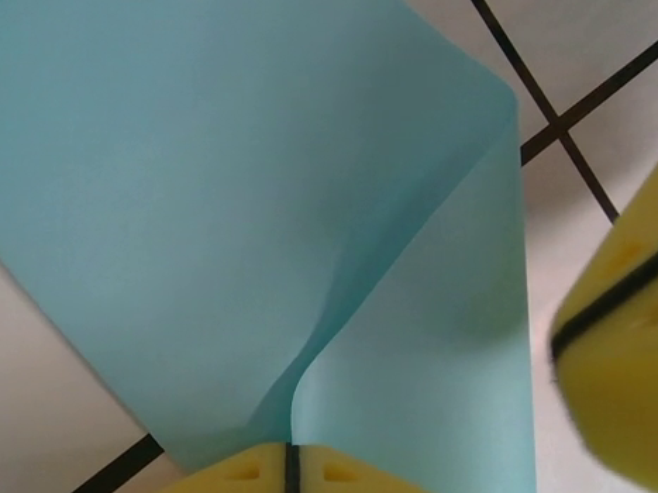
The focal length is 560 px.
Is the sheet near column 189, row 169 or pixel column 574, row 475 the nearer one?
sheet near column 189, row 169

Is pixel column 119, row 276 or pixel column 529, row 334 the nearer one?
pixel column 119, row 276

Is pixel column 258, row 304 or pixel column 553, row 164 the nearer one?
pixel column 258, row 304

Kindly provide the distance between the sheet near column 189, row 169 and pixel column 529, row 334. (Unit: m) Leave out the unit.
0.080

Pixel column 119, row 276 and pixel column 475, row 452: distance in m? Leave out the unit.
0.078

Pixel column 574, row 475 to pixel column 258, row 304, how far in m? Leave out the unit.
0.080

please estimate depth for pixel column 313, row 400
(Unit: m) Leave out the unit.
0.101

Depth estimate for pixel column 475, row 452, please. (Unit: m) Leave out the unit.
0.113

